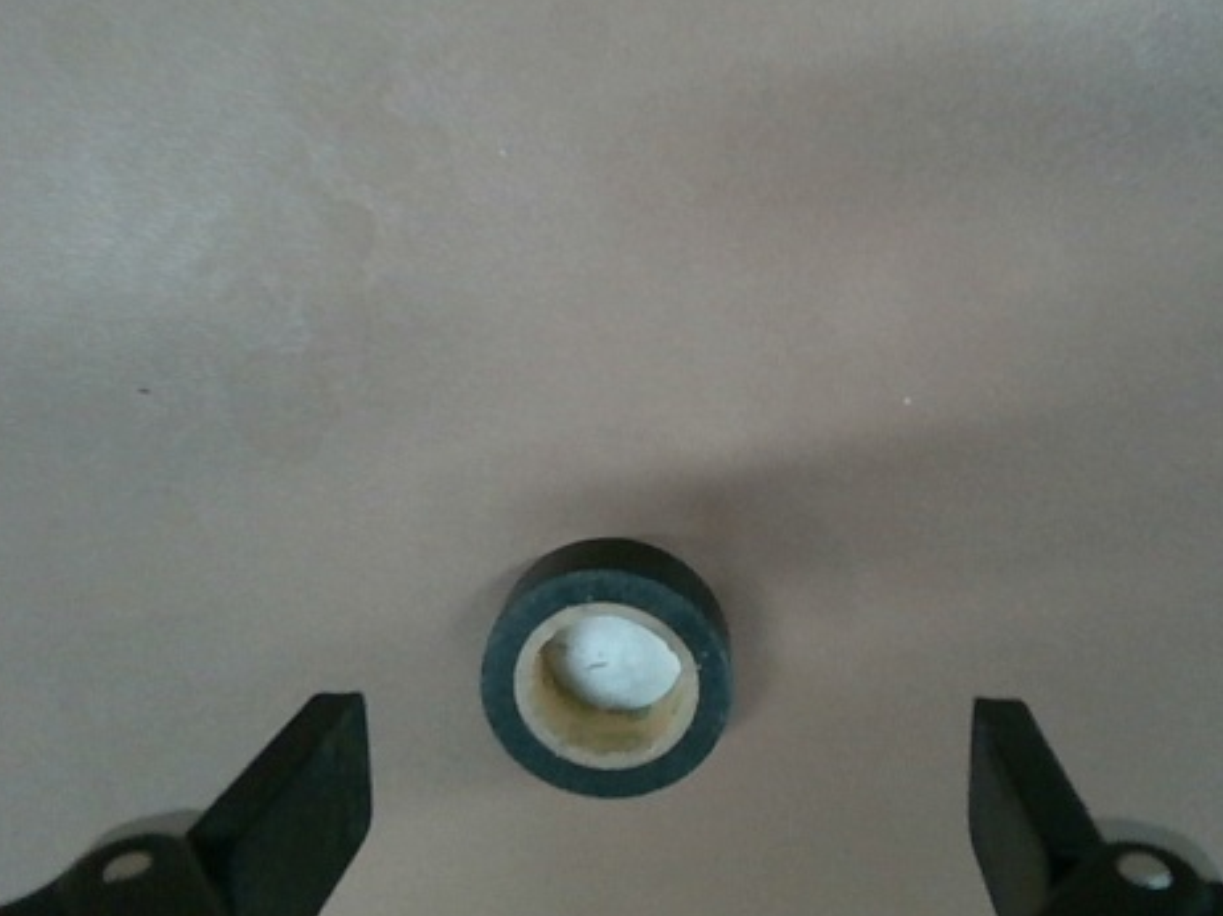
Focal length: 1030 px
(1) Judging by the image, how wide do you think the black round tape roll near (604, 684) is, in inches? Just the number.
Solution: 2.0
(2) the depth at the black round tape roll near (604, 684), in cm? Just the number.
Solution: 23.4
